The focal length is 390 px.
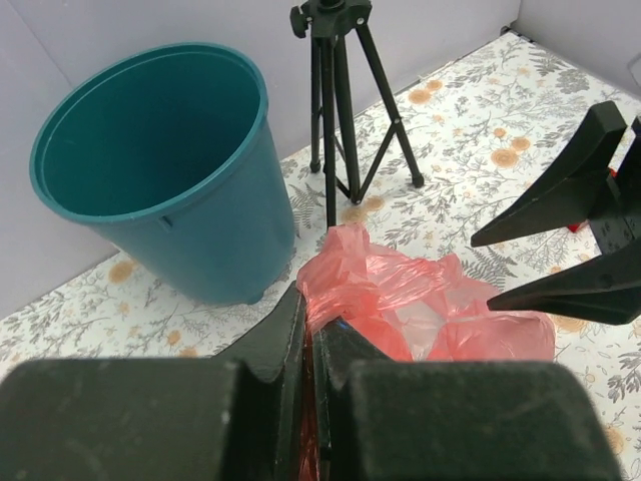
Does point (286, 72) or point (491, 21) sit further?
point (491, 21)

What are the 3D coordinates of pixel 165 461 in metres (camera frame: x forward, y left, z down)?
(0.031, 0.012, 0.017)

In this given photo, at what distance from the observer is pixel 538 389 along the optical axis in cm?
3.2

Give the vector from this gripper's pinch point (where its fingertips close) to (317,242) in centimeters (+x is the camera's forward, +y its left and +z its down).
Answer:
(45.4, -1.0, -2.1)

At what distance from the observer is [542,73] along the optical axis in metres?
0.707

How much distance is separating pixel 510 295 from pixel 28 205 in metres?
0.590

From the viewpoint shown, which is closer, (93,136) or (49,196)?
(49,196)

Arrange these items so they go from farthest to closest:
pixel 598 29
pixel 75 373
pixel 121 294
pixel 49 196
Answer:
pixel 598 29
pixel 121 294
pixel 49 196
pixel 75 373

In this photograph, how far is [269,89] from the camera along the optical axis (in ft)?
1.984

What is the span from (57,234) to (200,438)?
660 mm

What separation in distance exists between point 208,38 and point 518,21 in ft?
2.156

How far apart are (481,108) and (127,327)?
68.6 centimetres

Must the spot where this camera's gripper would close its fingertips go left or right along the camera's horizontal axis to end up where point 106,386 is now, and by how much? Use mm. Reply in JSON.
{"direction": "left", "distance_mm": 16}

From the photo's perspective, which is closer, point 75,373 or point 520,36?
point 75,373

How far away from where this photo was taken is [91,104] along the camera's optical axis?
0.448 m

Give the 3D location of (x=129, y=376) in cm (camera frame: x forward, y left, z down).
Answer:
(3.3, 1.6, 1.1)

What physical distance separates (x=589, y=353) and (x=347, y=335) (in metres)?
0.500

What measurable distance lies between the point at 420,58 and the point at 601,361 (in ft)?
1.882

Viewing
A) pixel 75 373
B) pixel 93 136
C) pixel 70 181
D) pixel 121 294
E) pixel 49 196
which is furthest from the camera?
pixel 121 294

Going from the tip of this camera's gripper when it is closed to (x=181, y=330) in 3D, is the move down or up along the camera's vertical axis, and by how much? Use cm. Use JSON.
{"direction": "down", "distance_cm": 10.6}

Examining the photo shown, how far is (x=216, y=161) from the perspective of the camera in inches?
22.28

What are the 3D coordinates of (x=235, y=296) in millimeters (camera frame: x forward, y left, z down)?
(527, 103, 70)

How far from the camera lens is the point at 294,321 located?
0.102m

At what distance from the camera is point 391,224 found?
1.961 ft

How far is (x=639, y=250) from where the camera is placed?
0.622ft

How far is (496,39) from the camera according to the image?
79.2 cm

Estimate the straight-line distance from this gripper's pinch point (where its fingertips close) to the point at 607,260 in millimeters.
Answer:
167
